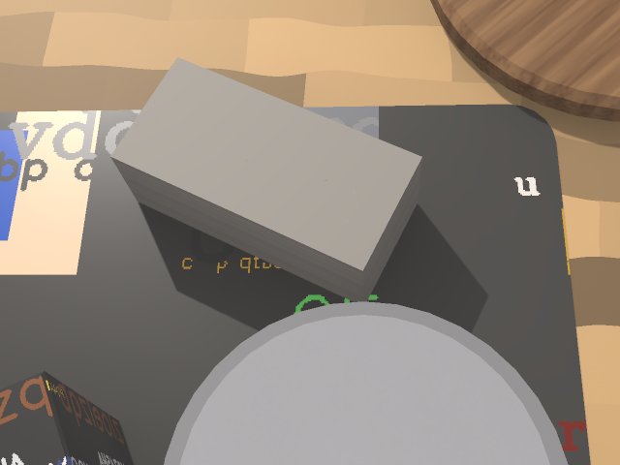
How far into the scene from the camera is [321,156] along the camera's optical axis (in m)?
0.26

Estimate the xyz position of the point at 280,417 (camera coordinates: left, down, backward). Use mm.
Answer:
(5, 33, -149)

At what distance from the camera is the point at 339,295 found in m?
0.27

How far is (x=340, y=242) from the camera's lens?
0.24m

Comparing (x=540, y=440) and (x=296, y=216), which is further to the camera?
(x=296, y=216)

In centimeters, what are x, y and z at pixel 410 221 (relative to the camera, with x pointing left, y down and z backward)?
(-3.5, -0.4, -28.3)

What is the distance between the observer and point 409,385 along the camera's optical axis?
0.15 metres

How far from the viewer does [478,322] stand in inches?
10.50

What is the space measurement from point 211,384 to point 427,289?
132mm

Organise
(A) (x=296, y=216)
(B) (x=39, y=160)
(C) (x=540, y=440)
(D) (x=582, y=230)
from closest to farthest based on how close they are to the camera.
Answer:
1. (C) (x=540, y=440)
2. (A) (x=296, y=216)
3. (D) (x=582, y=230)
4. (B) (x=39, y=160)

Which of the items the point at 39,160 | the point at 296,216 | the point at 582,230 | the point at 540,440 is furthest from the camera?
the point at 39,160

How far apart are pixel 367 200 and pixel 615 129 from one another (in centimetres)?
10.3

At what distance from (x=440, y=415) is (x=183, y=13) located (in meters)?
0.23

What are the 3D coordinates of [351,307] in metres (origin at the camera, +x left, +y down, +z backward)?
(-0.008, 0.015, -0.159)

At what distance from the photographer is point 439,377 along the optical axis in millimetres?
150

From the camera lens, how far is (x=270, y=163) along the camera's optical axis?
25.8 cm

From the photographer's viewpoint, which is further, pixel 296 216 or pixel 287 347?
pixel 296 216

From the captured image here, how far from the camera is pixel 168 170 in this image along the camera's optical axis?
26.0cm

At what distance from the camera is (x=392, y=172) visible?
0.831ft

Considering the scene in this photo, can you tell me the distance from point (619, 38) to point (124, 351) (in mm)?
203

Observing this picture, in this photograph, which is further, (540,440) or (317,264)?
(317,264)

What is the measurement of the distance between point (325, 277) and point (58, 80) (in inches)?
5.36

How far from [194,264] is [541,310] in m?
0.12
